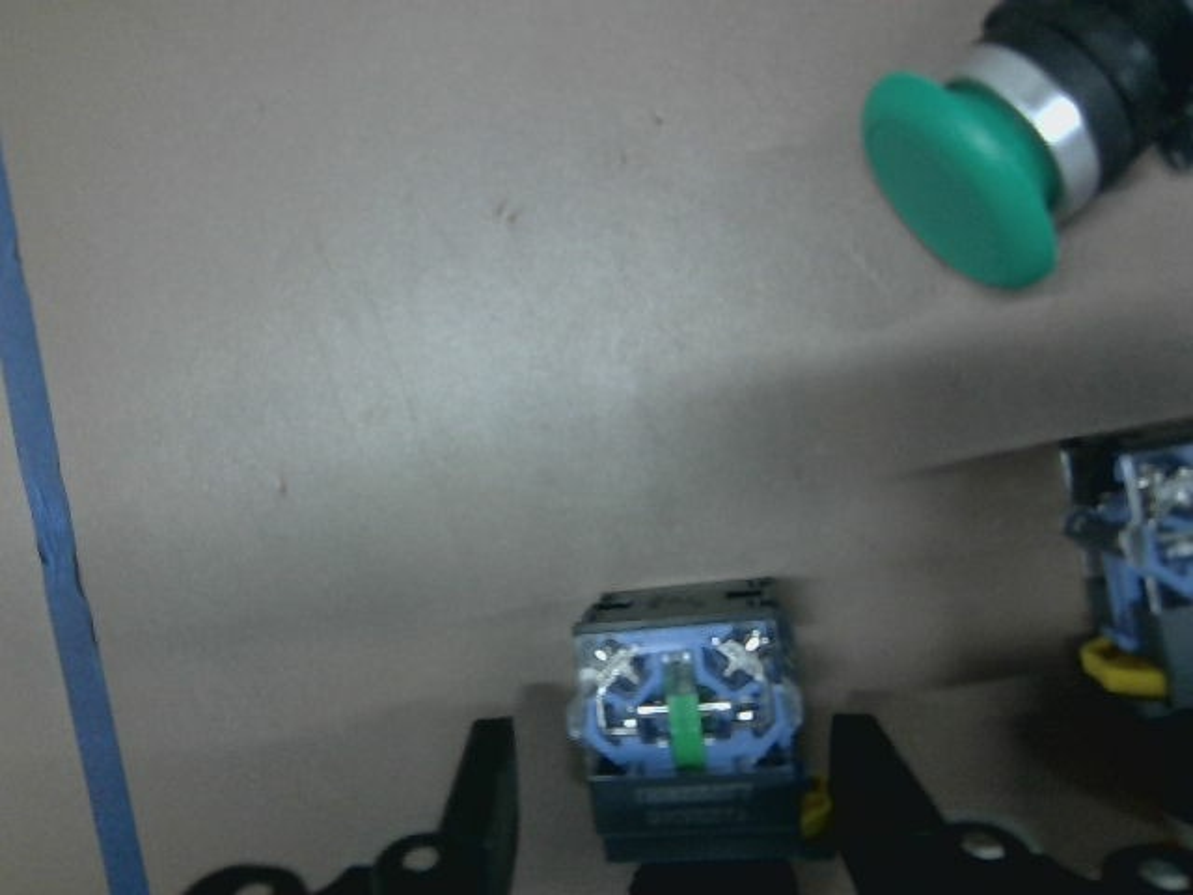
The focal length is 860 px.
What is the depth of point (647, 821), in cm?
14.3
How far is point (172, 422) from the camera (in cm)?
17.8
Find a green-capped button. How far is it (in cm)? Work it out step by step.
Pixel: (966, 176)
Opposite edges: (877, 84), (1054, 261)
Size in the image = √((1054 − 877)² + (261 − 84)²) = 250 px
Actual size ≈ 3.6 cm
Depth = focal length × actual size ÷ size in the image = 860 × 3.6 ÷ 250 = 12.4 cm
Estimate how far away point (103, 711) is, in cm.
18.7
